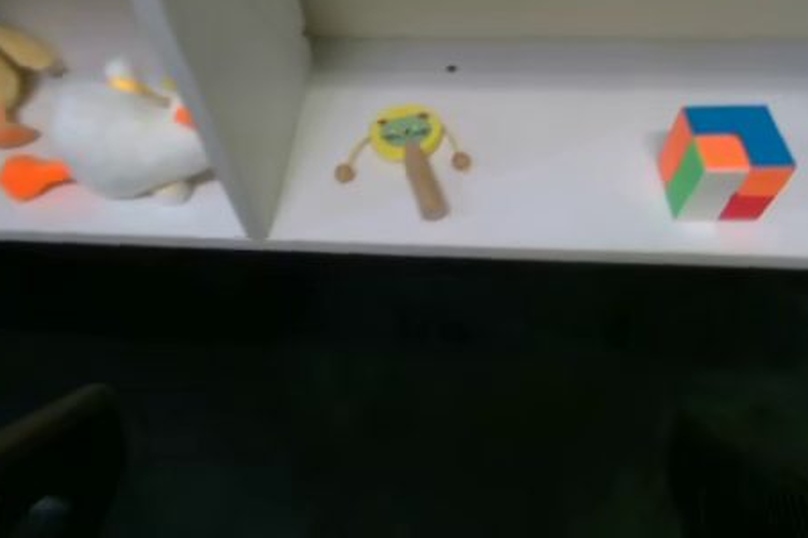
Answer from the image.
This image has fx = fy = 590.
Teleop here, how wide is the multicoloured plastic puzzle cube so I can set the jaws in cm? Reply in plain English.
Probably around 7.4 cm.

From where this photo was taken, how far away is the small wooden rattle toy in cm? Reply in plain English.
Maybe 40.7 cm.

Work out how far the multicoloured plastic puzzle cube located at (724, 156) is from the small wooden rattle toy located at (408, 129). In cm, please. Reply in plain English.
I get 19.6 cm.

Report the depth value at the multicoloured plastic puzzle cube. In cm, please. Reply in plain English.
About 32.4 cm from the camera.

